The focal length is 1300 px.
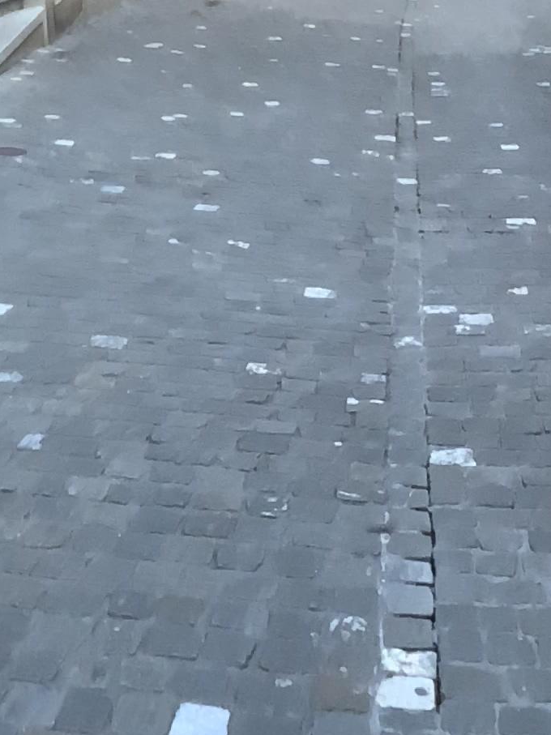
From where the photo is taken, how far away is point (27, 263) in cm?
436

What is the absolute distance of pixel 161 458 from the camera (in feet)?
9.89

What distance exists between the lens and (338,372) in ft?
11.8

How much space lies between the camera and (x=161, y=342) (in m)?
3.75

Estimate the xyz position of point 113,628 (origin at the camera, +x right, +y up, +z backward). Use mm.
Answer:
(-293, -469, -2329)

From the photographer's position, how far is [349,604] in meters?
2.46

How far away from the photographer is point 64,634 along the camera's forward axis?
2.30m

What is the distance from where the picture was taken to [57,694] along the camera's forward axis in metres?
2.13

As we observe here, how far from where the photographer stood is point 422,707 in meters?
2.16

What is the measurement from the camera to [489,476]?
9.88 ft
